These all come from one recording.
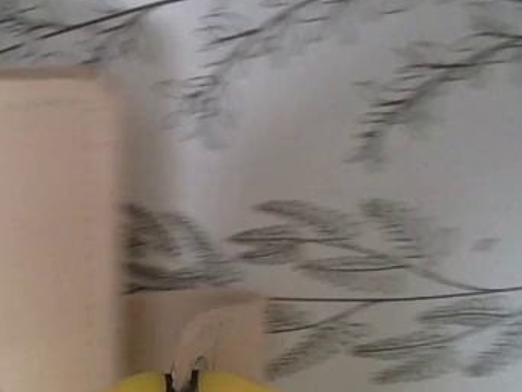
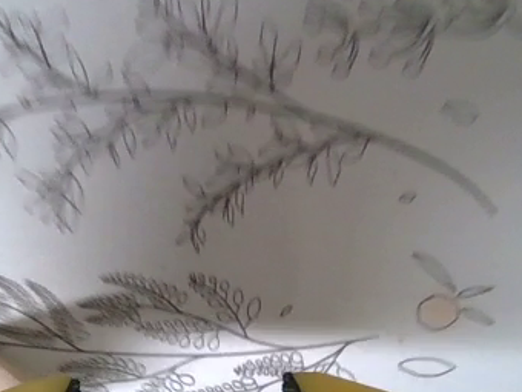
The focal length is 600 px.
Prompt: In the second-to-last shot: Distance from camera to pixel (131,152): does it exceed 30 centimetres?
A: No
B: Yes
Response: A

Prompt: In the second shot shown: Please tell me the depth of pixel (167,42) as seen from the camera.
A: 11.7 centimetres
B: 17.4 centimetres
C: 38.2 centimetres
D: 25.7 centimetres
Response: A

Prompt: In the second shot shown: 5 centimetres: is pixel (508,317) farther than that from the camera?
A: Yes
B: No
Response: A

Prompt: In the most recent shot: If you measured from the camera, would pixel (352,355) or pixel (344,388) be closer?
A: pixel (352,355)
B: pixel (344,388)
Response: B

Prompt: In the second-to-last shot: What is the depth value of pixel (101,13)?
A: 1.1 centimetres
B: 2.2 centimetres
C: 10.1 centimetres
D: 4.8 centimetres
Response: C

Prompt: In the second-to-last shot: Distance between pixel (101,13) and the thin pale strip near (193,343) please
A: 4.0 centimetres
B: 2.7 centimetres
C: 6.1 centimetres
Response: C

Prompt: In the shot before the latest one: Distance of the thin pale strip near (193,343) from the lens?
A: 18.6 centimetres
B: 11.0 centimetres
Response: B

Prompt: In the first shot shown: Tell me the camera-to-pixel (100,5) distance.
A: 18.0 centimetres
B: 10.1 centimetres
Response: B

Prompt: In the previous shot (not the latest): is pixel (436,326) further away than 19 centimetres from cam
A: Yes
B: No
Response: B

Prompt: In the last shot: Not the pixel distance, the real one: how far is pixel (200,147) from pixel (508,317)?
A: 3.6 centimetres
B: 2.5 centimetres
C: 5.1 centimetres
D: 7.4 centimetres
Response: D

